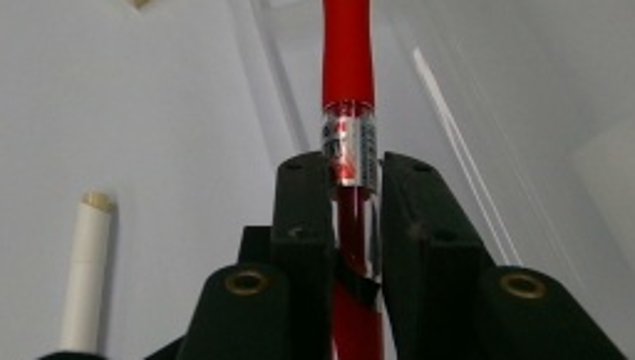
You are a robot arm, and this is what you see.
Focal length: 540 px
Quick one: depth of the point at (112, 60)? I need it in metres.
0.242m.
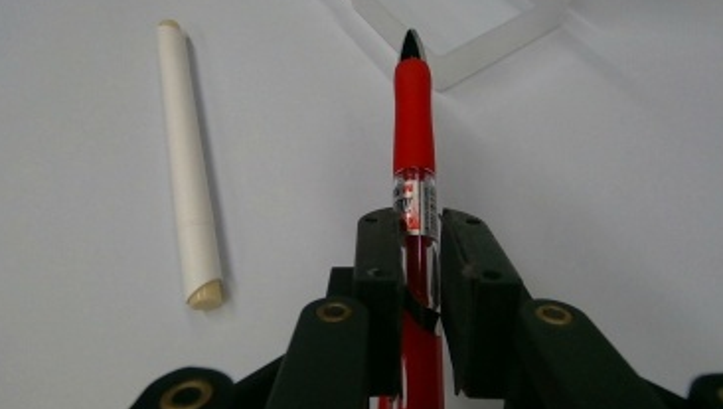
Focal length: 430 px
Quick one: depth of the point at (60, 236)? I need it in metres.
0.169m.
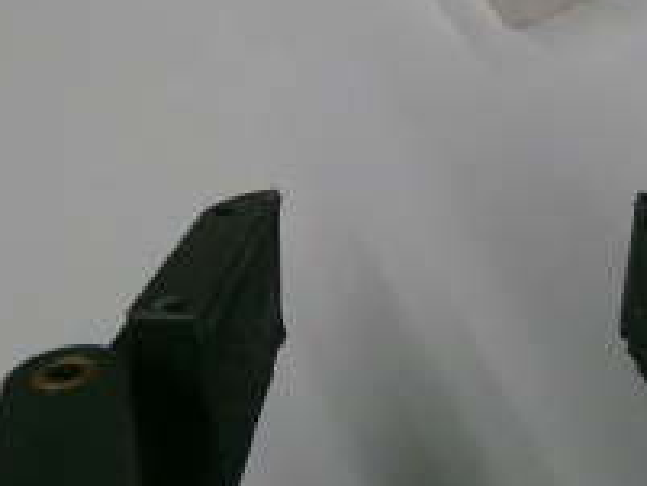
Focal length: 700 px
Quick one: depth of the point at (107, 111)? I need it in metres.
0.182m.
